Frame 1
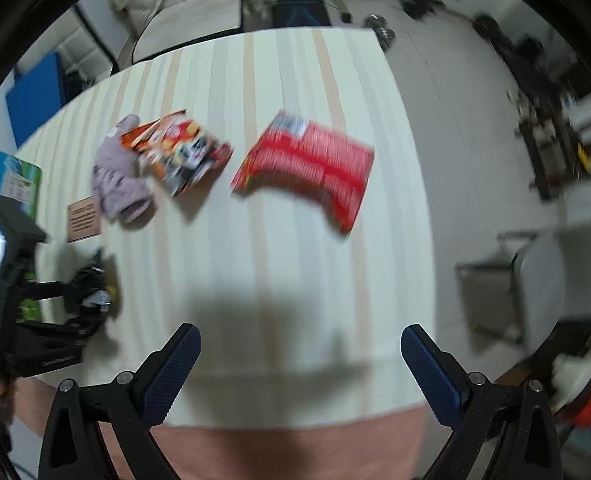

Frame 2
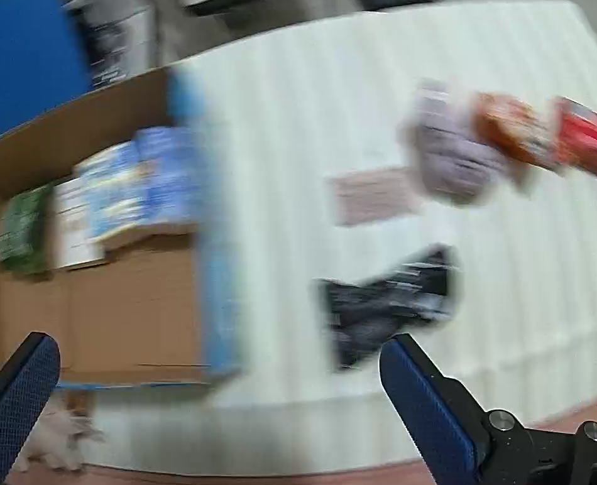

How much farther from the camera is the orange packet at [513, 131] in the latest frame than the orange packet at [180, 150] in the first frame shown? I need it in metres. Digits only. 0.147
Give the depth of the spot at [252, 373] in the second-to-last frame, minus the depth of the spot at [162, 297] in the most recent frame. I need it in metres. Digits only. -0.162
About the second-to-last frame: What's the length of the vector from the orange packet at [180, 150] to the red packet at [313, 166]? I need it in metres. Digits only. 0.102
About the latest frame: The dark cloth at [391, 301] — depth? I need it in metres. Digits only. 0.329
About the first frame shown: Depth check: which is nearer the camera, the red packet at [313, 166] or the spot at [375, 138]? red packet at [313, 166]
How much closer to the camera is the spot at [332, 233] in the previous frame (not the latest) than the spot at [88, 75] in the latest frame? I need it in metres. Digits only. 0.537
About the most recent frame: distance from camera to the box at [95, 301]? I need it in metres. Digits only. 0.362
